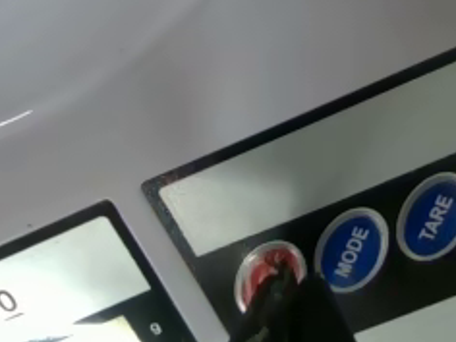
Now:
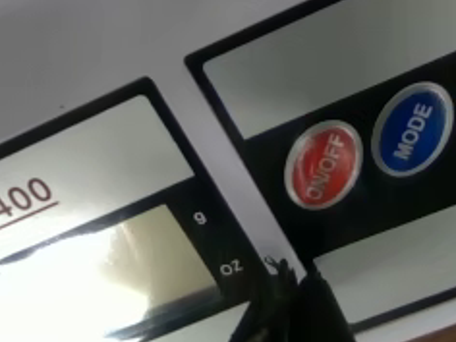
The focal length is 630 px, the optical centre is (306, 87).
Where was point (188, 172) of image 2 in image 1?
[144, 286]
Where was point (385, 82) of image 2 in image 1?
[324, 207]
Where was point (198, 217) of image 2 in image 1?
[154, 328]
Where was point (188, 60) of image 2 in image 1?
[144, 186]
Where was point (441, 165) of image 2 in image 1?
[380, 282]
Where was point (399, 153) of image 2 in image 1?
[339, 271]
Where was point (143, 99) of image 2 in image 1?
[104, 220]
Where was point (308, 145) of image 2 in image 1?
[255, 263]
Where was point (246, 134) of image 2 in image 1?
[198, 252]
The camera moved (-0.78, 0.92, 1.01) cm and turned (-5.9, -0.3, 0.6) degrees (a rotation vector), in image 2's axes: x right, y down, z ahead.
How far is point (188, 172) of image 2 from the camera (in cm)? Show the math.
Match in image 1: (144, 286)
Lens distortion: small
Without the rotation = (144, 286) rotated by (5.9, 0.3, -0.6) degrees = (153, 218)
Shift in y = 218 - 172 = 46 px
Pixels from centre = 218 - 87 = 131 px
Depth = (focal length * move down - pixels from centre * move ahead) / shift = (630 * 0.92 - 131 * 1.01) / 46 = (579.6 - 132.31) / 46 = 447.29 / 46 = 9.7 cm
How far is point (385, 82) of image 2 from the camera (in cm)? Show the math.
Match in image 1: (324, 207)
Lens distortion: small
Without the rotation = (324, 207) rotated by (5.9, 0.3, -0.6) degrees = (328, 141)
Shift in y = 141 - 82 = 59 px
Pixels from centre = 141 - 87 = 54 px
Depth = (focal length * move down - pixels from centre * move ahead) / shift = (630 * 0.92 - 54 * 1.01) / 59 = (579.6 - 54.54) / 59 = 525.06 / 59 = 8.9 cm
